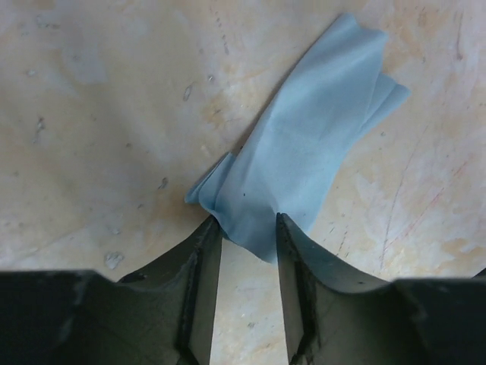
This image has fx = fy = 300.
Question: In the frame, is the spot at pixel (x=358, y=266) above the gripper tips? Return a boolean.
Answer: false

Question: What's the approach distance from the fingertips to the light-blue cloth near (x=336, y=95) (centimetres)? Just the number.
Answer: 5.3

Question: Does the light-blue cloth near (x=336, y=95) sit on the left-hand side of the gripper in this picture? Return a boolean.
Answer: false

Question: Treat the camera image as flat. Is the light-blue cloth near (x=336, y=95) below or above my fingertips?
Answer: above

